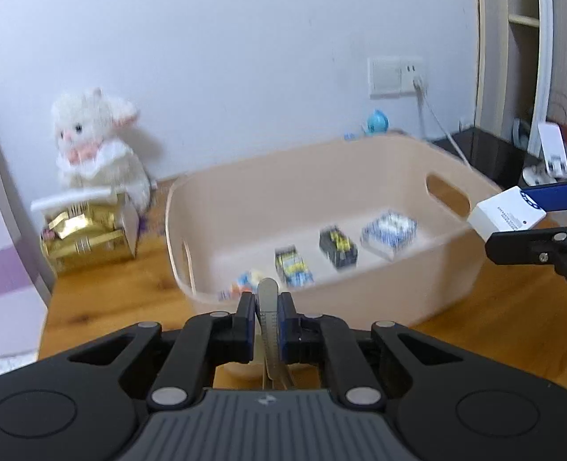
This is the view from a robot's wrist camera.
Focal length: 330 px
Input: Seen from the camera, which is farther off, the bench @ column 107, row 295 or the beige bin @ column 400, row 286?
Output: the bench
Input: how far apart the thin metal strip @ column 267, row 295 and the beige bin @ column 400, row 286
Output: 12.3 cm
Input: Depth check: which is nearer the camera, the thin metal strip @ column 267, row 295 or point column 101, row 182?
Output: the thin metal strip @ column 267, row 295
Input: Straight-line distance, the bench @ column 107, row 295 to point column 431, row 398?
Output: 39.8 cm
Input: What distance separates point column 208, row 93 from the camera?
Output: 56.7 cm
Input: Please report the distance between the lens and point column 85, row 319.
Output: 33.2 cm
